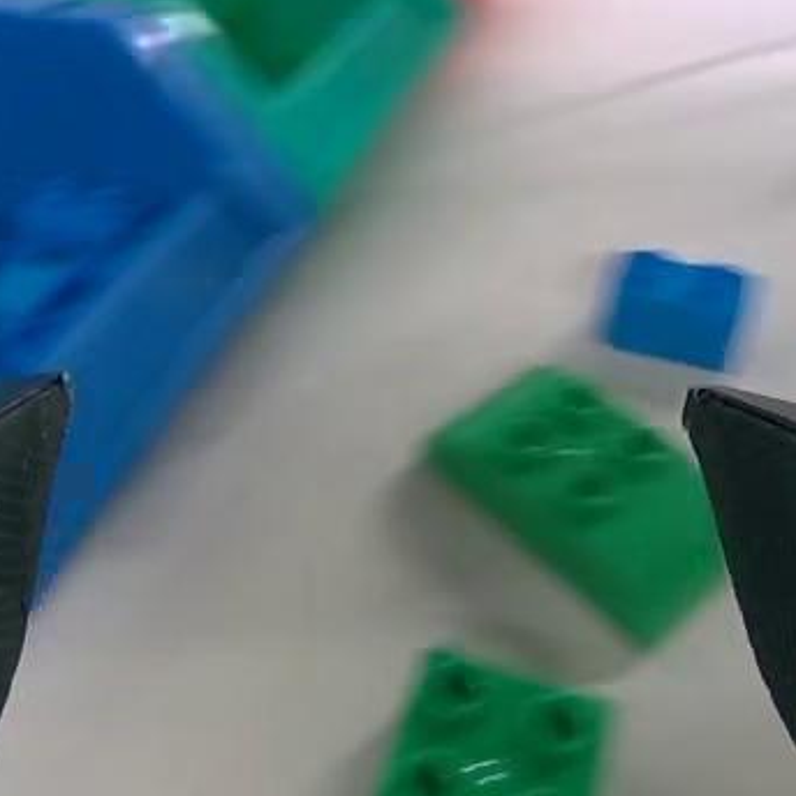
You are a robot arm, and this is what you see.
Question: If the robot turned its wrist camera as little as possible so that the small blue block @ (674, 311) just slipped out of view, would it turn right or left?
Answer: left

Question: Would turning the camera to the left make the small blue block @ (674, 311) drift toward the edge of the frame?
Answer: yes

